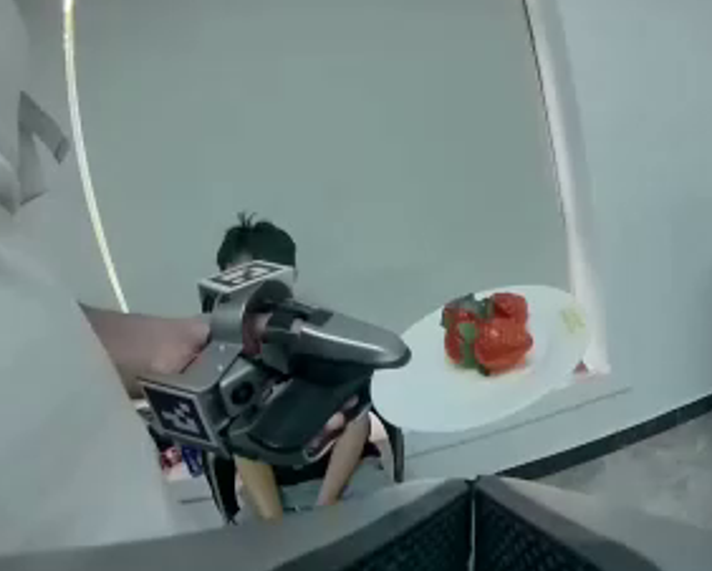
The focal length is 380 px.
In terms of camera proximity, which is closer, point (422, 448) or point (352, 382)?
point (352, 382)

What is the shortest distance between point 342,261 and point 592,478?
4.049ft

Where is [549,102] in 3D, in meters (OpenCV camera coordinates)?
(0.647, -0.673, 1.164)

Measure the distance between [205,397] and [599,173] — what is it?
4.115 ft

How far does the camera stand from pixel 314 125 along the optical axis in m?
1.295

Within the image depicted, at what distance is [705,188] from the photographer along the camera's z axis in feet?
3.258

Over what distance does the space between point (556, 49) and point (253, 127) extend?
3.500ft

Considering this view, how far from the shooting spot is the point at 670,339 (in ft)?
3.646

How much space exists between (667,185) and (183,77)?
1777 millimetres

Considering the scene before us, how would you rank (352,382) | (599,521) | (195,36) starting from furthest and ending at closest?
(195,36), (352,382), (599,521)

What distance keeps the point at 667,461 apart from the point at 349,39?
76.68 inches

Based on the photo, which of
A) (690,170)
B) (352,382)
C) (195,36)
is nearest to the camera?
(352,382)

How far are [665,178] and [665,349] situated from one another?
67.1cm

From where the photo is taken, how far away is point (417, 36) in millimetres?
1190

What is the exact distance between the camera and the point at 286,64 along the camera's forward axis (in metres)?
1.269

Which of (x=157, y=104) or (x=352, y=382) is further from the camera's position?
(x=157, y=104)

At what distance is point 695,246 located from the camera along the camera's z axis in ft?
3.401

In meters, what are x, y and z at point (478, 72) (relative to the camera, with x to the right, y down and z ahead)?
(0.382, -0.749, 1.181)

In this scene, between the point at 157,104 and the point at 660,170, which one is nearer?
the point at 660,170

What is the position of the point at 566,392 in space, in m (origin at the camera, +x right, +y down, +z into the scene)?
(0.730, 0.391, 1.178)

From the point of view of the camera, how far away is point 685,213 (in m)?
1.021

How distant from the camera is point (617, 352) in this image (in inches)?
44.74

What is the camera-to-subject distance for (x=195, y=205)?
1411 mm
